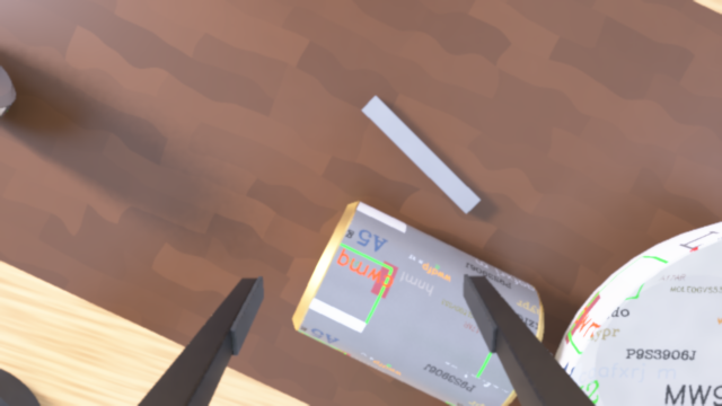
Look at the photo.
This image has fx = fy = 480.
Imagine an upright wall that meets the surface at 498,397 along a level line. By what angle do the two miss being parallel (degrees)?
74°.
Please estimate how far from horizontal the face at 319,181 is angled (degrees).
0°.
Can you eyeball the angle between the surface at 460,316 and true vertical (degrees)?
63°.
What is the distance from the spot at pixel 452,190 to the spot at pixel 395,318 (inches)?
3.5 in.
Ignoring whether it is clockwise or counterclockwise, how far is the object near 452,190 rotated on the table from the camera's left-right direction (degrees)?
44°.
